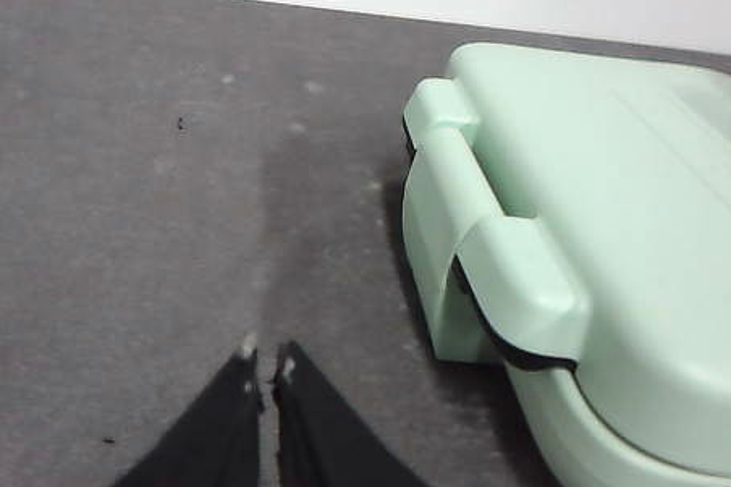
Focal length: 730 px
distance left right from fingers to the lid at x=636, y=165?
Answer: 0.14 m right
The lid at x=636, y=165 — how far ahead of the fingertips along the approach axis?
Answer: 0.17 m
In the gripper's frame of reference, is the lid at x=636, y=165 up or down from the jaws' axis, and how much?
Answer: 0.02 m down
